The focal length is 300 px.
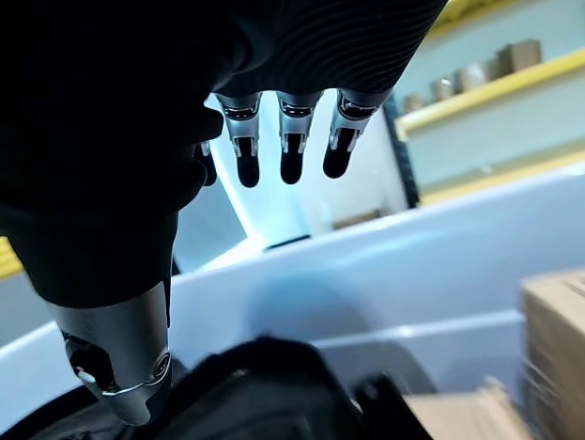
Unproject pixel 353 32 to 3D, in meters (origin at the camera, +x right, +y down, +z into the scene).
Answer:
(0.014, -0.043, 0.072)

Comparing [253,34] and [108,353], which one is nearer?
[253,34]

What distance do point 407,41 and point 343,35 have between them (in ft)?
0.059

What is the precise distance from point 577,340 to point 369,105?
164mm

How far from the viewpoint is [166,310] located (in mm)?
102

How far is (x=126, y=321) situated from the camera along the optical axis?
0.280 feet

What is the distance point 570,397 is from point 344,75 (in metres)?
0.217

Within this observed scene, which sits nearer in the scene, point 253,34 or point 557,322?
point 253,34

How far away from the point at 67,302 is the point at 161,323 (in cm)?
2.9

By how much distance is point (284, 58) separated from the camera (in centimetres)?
7.7

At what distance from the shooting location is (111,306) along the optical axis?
0.081m

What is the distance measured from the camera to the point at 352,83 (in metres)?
0.092

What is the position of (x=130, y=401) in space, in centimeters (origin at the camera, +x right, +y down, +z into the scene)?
(-5.5, 6.2, 9.6)

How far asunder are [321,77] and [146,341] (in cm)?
9.7

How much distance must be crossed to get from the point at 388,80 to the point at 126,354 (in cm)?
11.7

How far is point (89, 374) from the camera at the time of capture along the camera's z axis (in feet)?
0.288

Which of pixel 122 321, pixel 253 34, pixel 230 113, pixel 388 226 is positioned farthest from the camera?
pixel 388 226

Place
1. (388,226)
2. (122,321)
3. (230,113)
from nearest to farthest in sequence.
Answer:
1. (122,321)
2. (230,113)
3. (388,226)

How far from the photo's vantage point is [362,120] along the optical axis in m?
0.151

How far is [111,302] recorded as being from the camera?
0.081m

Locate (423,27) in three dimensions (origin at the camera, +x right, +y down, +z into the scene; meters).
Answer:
(0.032, -0.047, 0.077)

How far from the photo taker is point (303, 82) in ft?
0.290
